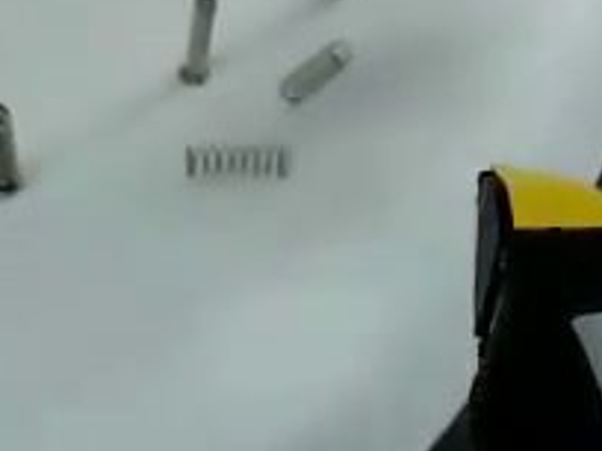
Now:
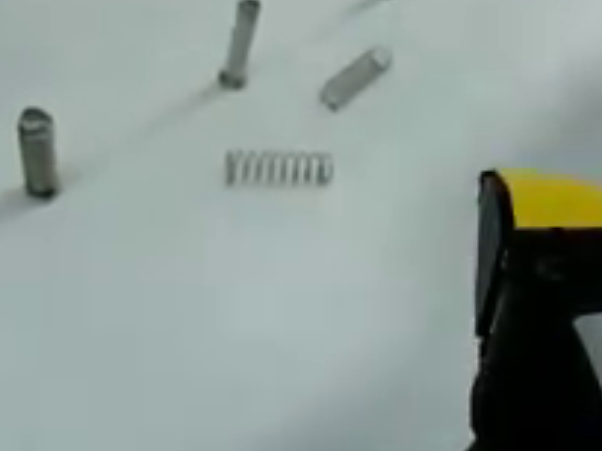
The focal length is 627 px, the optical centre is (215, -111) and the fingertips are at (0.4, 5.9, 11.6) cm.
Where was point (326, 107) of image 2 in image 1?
[286, 101]
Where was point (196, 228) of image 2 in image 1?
[162, 223]
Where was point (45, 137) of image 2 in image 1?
[4, 129]
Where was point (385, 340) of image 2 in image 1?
[365, 341]
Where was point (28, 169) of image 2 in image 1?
out of view
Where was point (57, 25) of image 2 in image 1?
[19, 22]
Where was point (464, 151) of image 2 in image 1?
[433, 146]
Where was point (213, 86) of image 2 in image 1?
[174, 81]
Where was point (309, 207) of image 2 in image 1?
[273, 200]
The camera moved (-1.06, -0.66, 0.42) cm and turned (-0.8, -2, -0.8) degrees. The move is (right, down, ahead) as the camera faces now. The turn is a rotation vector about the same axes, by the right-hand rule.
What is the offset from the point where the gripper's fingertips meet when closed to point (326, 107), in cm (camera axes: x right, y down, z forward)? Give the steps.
In image 1: (286, 101)
Lens distortion: too large to triangulate
Depth by eye ≈ 32.5 cm
Right of the camera ≈ 6.1 cm
Down from the camera ≈ 12.0 cm
From the fingertips = (right, down, depth) − fingertips = (6.1, 12.0, 32.5) − (0.4, 5.9, 11.6) = (5.7, 6.1, 20.9) cm
If I closed now, would that point be between the fingertips? no
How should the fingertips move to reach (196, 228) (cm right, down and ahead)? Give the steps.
In image 1: (162, 223)
Lens distortion: too large to triangulate
Depth by eye ≈ 25.3 cm
Right of the camera ≈ -0.8 cm
Down from the camera ≈ 15.3 cm
From the fingertips = (right, down, depth) − fingertips = (-0.8, 15.3, 25.3) − (0.4, 5.9, 11.6) = (-1.2, 9.4, 13.7) cm
If I closed now, would that point be between the fingertips? no
